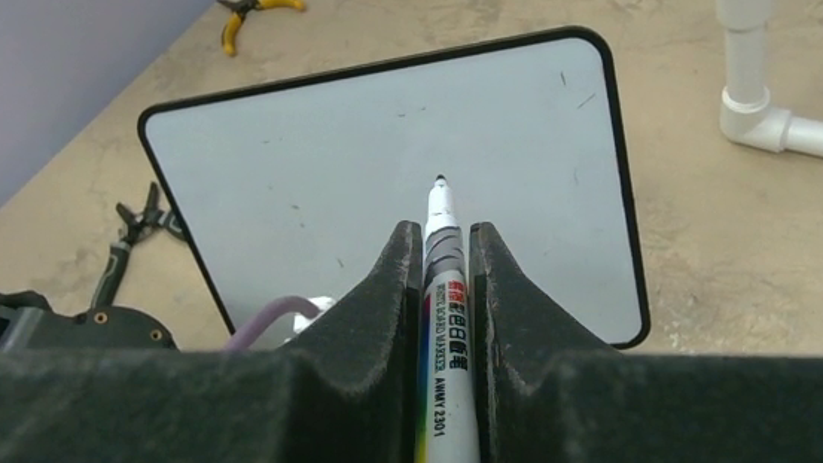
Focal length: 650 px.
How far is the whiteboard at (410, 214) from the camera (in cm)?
41.7
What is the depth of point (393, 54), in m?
0.71
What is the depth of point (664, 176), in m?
0.51
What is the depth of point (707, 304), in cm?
43.7
